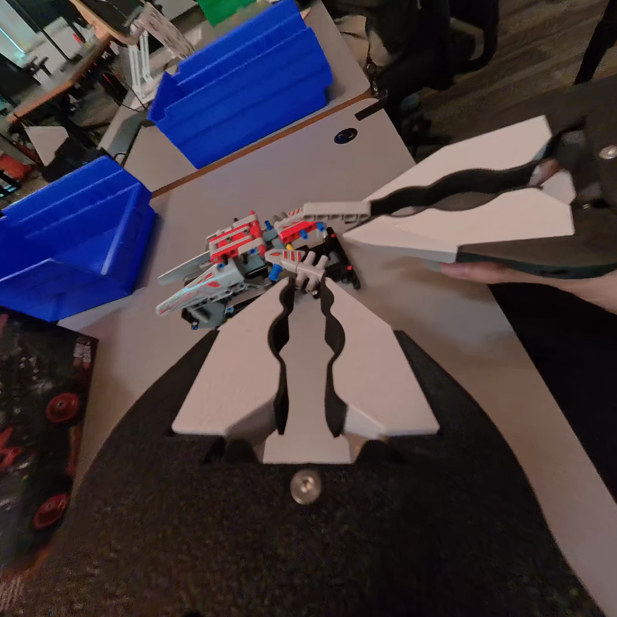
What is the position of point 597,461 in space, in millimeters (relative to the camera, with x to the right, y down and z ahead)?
(181, 96, 162)

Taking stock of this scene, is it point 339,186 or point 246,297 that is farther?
point 339,186

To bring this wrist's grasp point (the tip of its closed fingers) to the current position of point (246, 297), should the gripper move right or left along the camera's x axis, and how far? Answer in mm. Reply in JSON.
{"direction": "left", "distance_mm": 64}

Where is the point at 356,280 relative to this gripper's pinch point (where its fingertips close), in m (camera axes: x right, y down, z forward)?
(0.046, -0.013, 0.097)

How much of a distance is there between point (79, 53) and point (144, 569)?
13.709ft

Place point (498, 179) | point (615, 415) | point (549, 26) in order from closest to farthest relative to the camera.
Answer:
point (498, 179) < point (615, 415) < point (549, 26)

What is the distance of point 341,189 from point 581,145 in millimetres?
250

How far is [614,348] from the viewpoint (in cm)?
18.7

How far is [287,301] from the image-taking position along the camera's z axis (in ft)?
0.395

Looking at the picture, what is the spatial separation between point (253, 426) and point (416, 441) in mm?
40

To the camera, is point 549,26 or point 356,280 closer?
point 356,280

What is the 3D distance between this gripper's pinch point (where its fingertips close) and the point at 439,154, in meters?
0.098

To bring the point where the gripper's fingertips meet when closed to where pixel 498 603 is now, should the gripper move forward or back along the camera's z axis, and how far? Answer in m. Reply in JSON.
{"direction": "back", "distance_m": 0.115}

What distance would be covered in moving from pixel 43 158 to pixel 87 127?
1.448 meters

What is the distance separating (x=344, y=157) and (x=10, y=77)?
14.431 ft

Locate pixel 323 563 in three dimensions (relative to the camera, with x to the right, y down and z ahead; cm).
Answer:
(0.2, 4.0, 4.1)

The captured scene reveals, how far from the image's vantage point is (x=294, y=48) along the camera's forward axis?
36.8cm

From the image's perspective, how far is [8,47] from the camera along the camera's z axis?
13.941 ft

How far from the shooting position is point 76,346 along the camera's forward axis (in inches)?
13.01

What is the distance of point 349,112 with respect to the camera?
1.334 feet

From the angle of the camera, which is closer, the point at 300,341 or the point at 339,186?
the point at 300,341

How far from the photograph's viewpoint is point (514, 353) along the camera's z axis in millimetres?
190

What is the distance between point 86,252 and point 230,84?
398 mm

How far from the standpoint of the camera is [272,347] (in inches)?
3.52

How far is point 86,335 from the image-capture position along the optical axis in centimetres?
35.0

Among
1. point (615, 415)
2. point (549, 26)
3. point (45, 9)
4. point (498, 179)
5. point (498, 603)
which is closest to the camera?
point (498, 603)

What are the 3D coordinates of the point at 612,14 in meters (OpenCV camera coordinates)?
(0.584, -0.563, 0.496)
